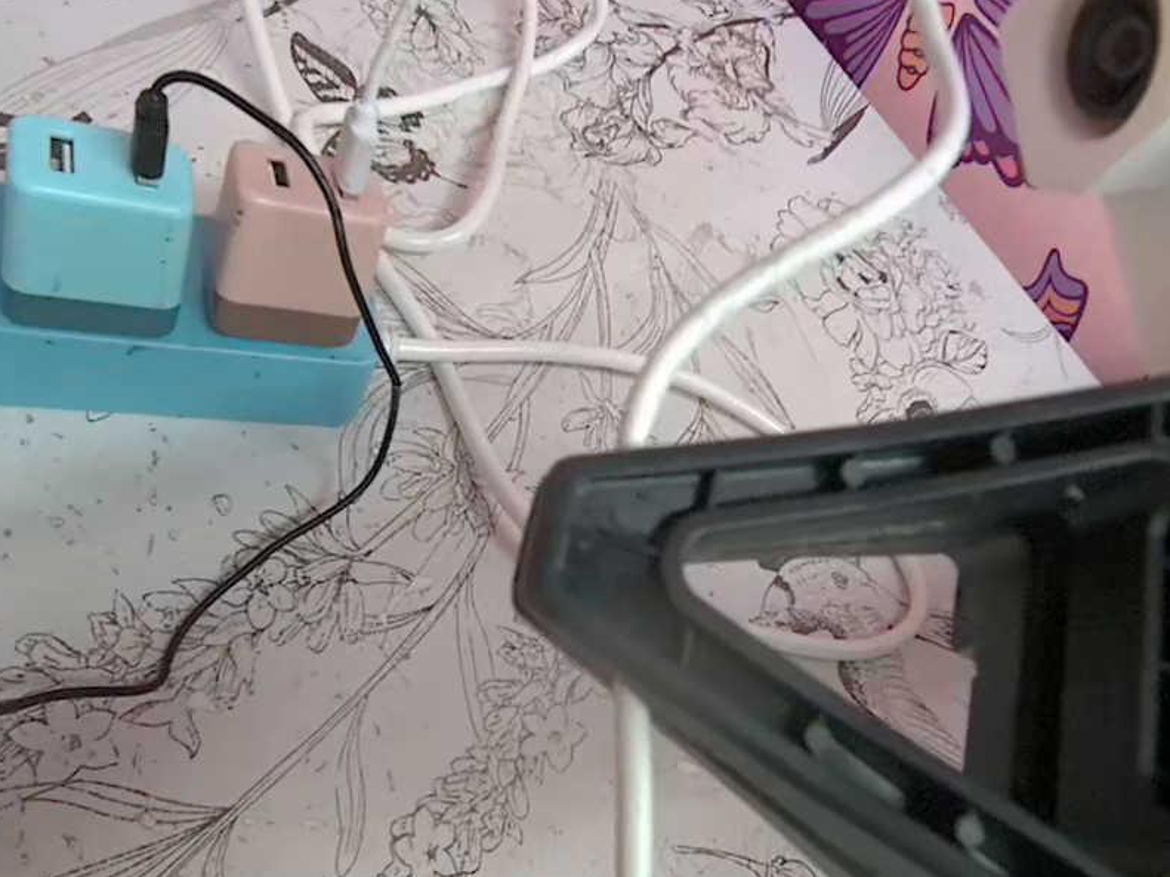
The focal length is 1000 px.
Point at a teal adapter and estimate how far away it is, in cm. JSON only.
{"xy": [101, 228], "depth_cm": 23.9}
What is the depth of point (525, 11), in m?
0.47
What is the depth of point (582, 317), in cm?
40.7
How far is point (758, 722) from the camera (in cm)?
9.6
